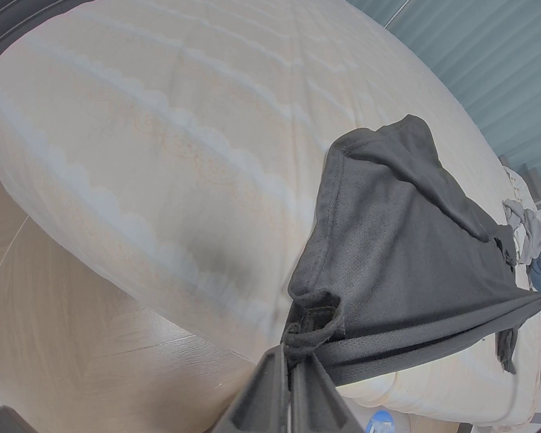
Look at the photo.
dist the surface at <228, 336> to the surface at <285, 280>: 5.0 cm
Euclidean distance the surface at <467, 159> to the surface at <334, 139>: 48.3 cm
the surface at <228, 336> vs the surface at <467, 159> closest: the surface at <228, 336>
nearer of the surface at <392, 422> and the surface at <322, 123>: the surface at <322, 123>
